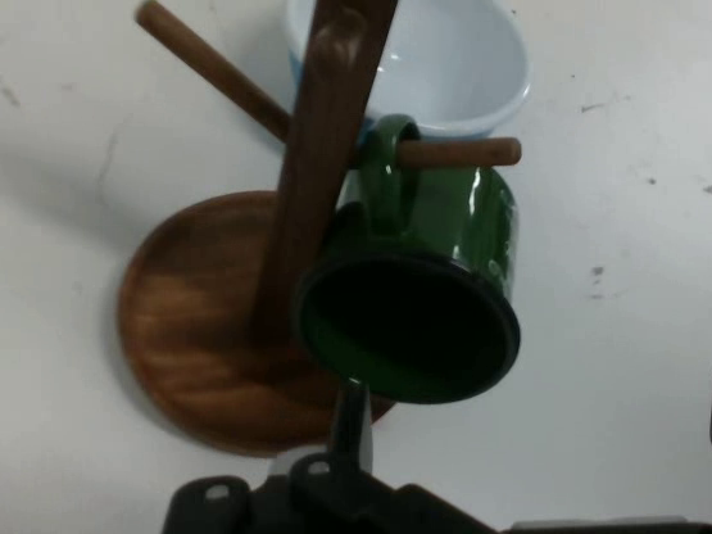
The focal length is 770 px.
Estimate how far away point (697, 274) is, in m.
0.500
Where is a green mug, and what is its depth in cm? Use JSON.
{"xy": [403, 308], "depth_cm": 34.9}
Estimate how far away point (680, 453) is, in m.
0.427
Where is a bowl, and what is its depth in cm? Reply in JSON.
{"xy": [454, 67], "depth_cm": 48.9}
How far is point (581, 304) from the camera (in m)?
0.459
